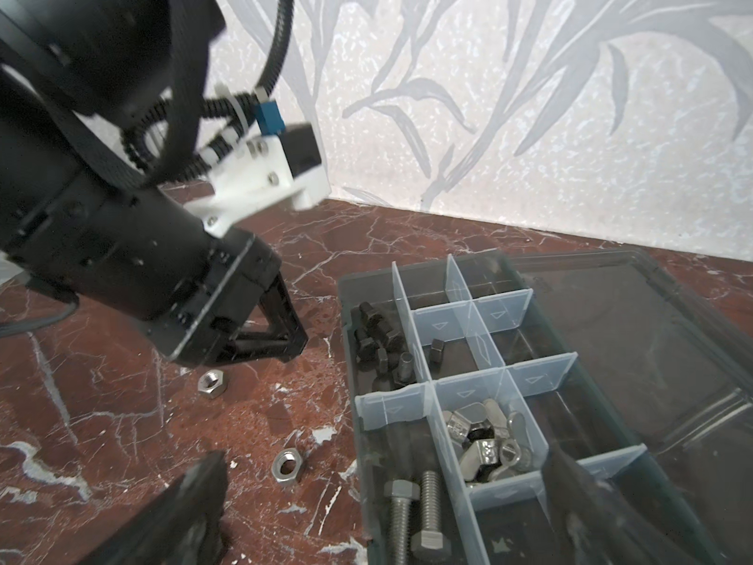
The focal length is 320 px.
Find the depth of the dark-grey plastic organizer box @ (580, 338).

Roughly 0.343m from the viewpoint.

Determine the left-right offset of the translucent plastic divider @ (501, 309) from the fingertips.

My estimate is 0.128m to the right.

what's the forward distance to the translucent plastic divider @ (501, 309) from the fingertips along the gripper's pointing direction

Approximately 0.220m.

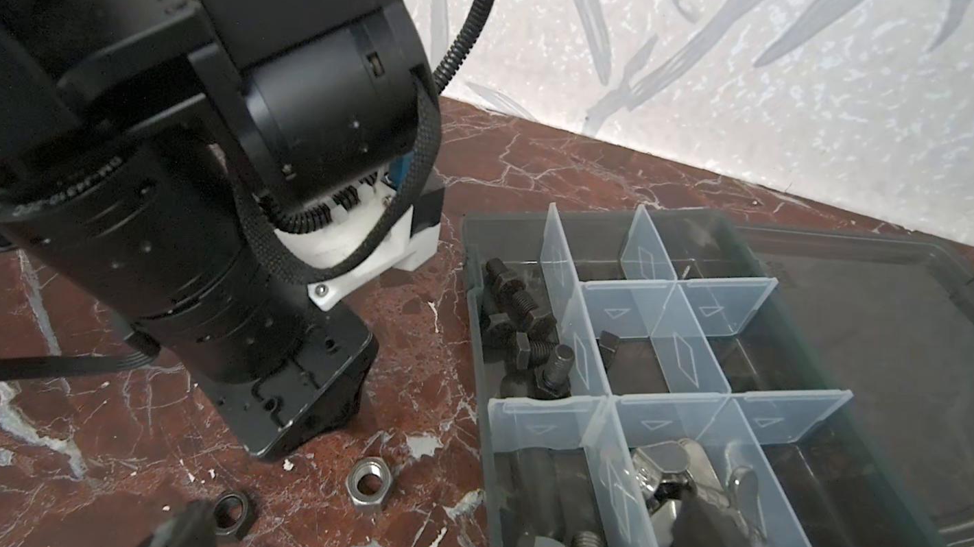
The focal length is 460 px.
Find the depth of the translucent plastic divider @ (724, 299).

Roughly 0.299m from the viewpoint.

Determine the left-right offset of the translucent plastic divider @ (724, 299) from the fingertips.

My estimate is 0.187m to the right.

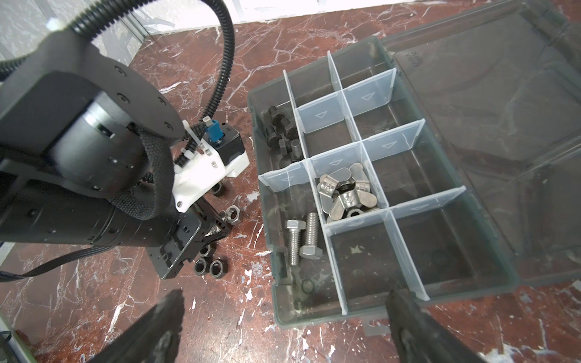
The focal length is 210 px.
Find the depth of the lid.

Roughly 0.262m from the viewpoint.

Determine the left-right offset of the lid from the fingertips.

My estimate is 0.268m to the right.

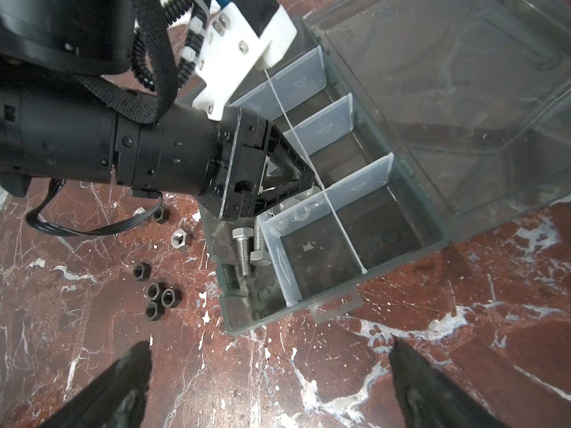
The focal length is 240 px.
Find the depth of the lid.

Roughly 0.243m from the viewpoint.

Determine the left-right offset of the lid from the fingertips.

My estimate is 0.222m to the right.

